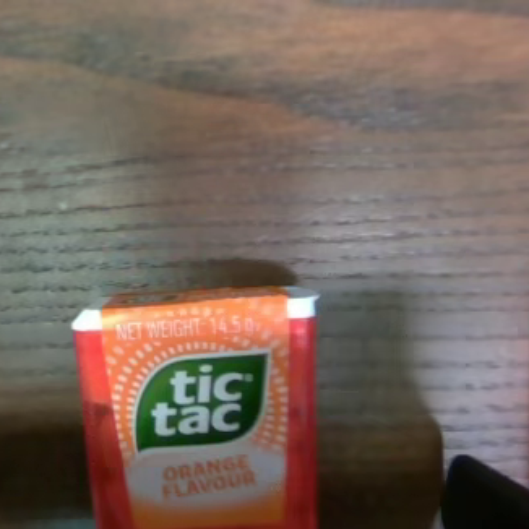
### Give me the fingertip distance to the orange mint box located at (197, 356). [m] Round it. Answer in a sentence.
The distance from the fingertips to the orange mint box located at (197, 356) is 0.03 meters.

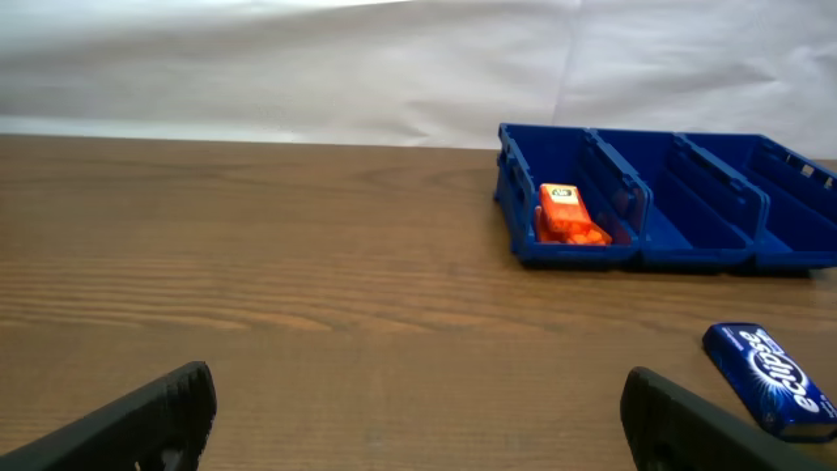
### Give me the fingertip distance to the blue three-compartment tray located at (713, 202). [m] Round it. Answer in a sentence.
The distance from the fingertips to the blue three-compartment tray located at (713, 202) is 0.42 meters.

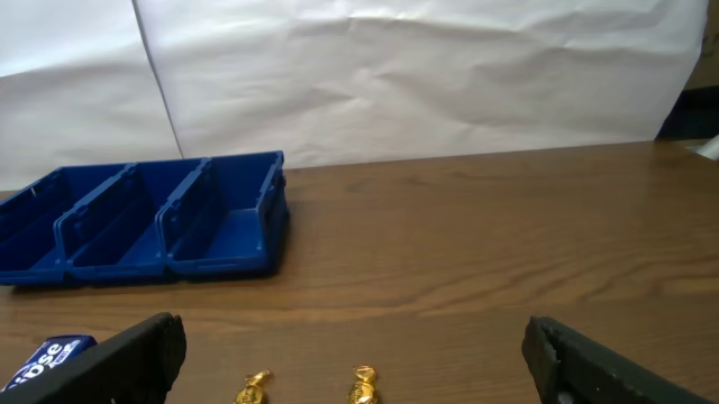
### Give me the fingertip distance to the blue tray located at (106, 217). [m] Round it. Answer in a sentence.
The distance from the fingertips to the blue tray located at (106, 217) is 0.41 meters.

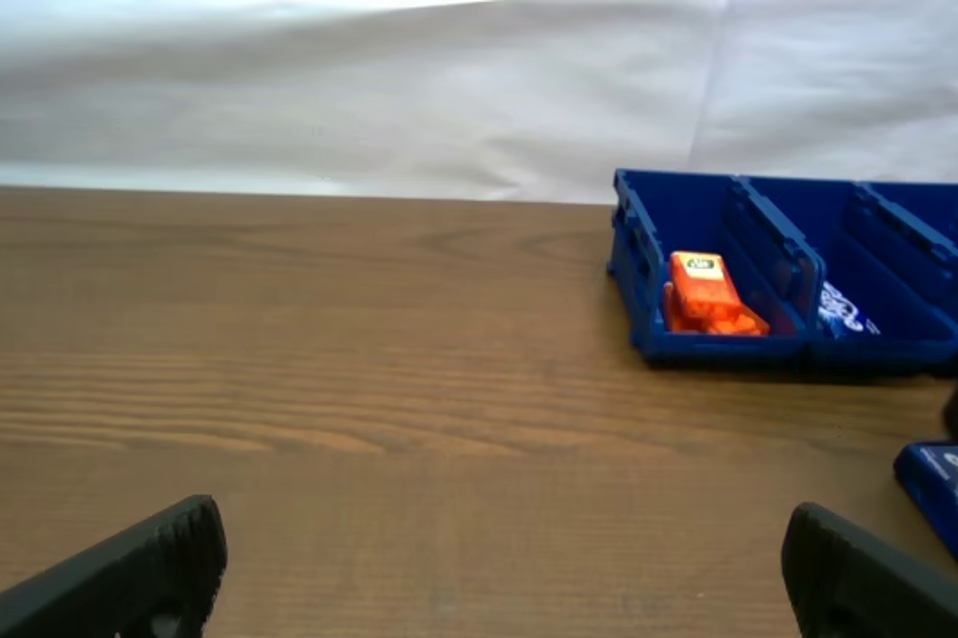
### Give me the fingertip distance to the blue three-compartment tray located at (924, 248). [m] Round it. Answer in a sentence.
The distance from the fingertips to the blue three-compartment tray located at (924, 248) is 0.41 meters.

